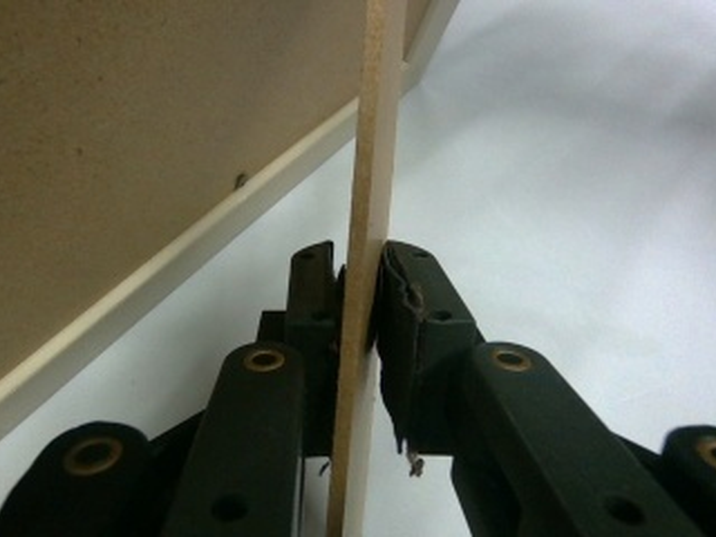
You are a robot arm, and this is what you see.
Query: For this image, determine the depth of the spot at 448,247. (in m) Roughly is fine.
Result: 0.19 meters
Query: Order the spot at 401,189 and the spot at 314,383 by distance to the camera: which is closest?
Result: the spot at 314,383
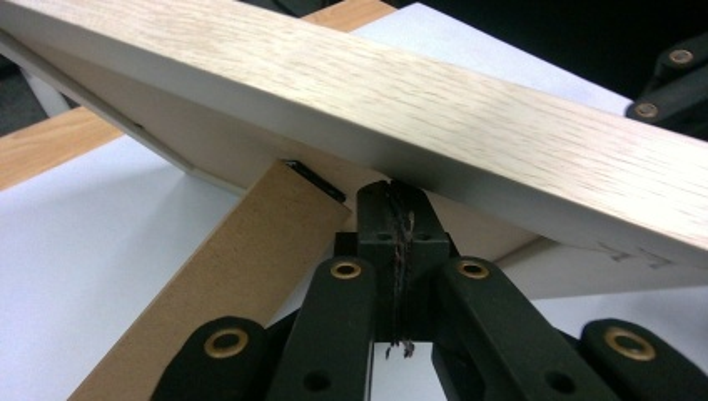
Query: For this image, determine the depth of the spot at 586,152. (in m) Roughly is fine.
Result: 0.09 meters
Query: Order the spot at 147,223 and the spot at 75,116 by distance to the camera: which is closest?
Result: the spot at 147,223
